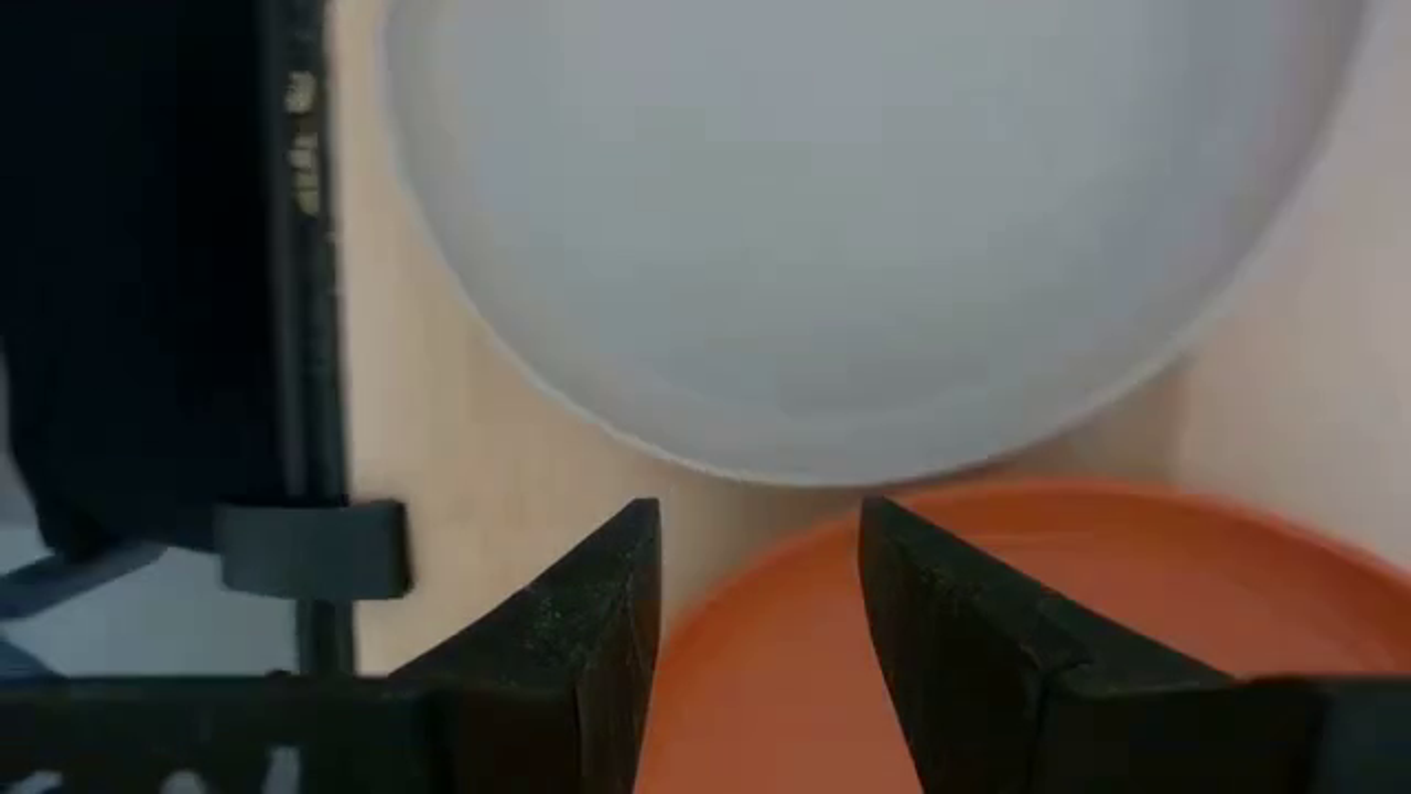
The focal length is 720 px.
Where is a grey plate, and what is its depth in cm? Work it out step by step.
Position in the image: (885, 221)
Endpoints: (439, 243), (1253, 243)
Apparent size = 1253 - 439 = 814 px
Actual size ≈ 18.3 cm
Distance = focal length · actual size / apparent size = 720 · 18.3 / 814 = 16.2 cm
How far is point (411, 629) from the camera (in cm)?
20.3
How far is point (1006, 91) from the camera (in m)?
0.148
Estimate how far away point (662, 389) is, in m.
0.175
